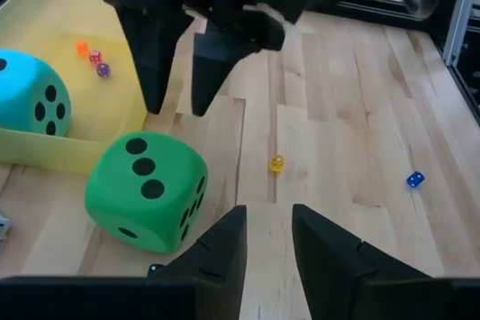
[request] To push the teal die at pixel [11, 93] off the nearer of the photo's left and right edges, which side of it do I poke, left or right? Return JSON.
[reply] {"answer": "right"}
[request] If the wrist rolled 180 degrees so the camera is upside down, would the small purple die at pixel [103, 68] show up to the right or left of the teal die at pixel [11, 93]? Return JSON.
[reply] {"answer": "left"}
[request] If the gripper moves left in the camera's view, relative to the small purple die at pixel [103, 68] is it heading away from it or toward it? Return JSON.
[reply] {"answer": "toward it"}
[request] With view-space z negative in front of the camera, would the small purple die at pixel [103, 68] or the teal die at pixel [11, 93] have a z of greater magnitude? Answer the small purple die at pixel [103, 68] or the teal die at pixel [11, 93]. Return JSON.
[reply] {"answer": "the small purple die"}
